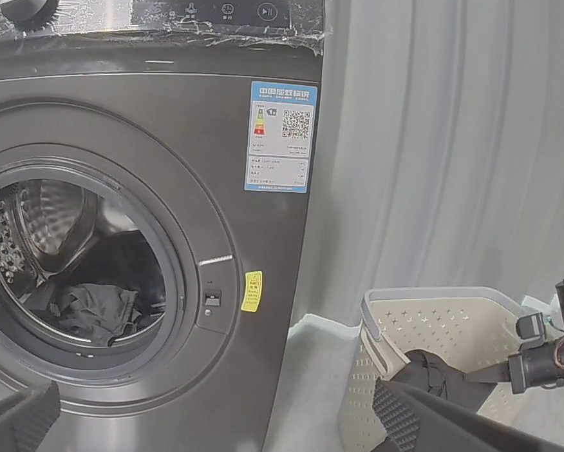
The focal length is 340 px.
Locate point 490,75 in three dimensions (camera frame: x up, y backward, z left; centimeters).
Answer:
(46.1, -95.2, -68.3)

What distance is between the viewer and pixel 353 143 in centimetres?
98.2

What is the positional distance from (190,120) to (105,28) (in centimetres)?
12.4

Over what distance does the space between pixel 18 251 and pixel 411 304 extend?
87.1 centimetres

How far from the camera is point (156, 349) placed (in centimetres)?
40.9

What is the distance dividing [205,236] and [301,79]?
0.196m

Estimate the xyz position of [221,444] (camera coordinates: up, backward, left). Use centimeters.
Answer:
(-36.5, -49.2, 8.6)

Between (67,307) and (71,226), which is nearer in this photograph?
(67,307)

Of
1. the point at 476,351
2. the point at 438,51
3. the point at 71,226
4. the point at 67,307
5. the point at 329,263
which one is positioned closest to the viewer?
the point at 67,307

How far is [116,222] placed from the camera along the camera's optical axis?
613 mm

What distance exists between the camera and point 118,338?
1.581 ft

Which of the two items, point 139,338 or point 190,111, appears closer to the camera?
point 190,111

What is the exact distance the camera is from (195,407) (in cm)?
45.1

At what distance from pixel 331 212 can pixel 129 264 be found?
63.2cm

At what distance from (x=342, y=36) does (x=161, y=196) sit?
2.536 ft

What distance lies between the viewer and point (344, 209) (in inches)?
41.18

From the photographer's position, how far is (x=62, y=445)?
0.449 meters

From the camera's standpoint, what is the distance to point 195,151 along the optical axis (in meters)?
0.327

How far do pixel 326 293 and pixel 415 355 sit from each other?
0.640 m

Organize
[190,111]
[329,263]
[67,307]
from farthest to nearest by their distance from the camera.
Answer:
[329,263] > [67,307] > [190,111]

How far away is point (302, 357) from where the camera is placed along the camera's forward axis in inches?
39.09

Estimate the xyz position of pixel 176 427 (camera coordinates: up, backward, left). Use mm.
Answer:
(-321, -462, 154)

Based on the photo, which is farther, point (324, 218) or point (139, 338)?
point (324, 218)
